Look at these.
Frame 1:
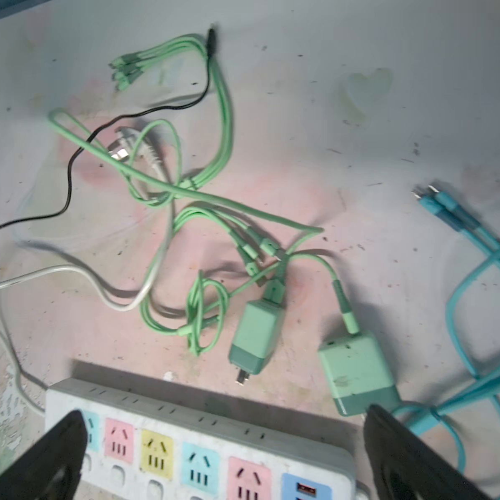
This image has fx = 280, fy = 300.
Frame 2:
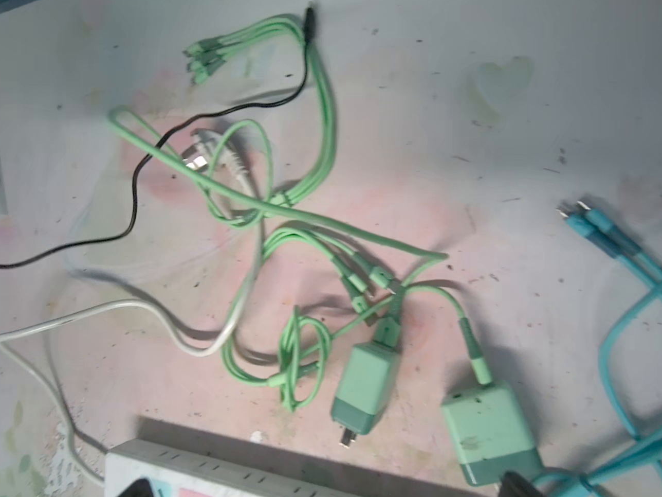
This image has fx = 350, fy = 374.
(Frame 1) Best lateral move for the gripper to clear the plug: left.
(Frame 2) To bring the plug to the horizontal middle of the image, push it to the left.
